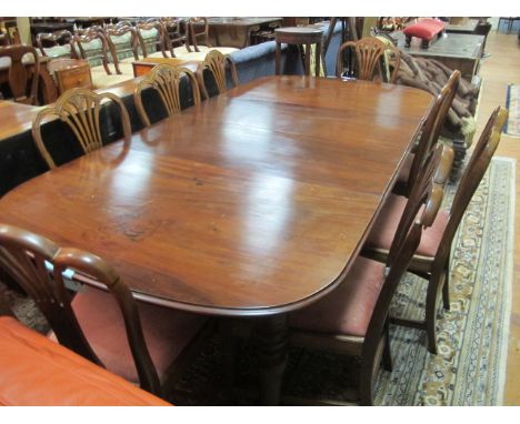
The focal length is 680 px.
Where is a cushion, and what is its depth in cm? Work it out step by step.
Position in the image: (113, 332)
Opposite edges: (78, 320), (188, 343)
Size in pixels = sqrt((188 - 78)**2 + (343 - 320)**2) = 112 px
Physical size ~ 37.9 cm
Distance = focal length * physical size / size in pixels = 680 * 37.9 / 112 = 230.1 cm
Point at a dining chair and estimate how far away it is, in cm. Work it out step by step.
Position in the image: (368, 293)
Opposite edges: (337, 353), (441, 149)
Size in pixels = sqrt((441 - 337)**2 + (353 - 149)**2) = 229 px
Physical size ~ 79.2 cm
Distance = focal length * physical size / size in pixels = 680 * 79.2 / 229 = 235.2 cm
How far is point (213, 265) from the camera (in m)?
2.113
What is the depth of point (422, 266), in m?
2.736
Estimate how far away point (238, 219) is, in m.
2.324
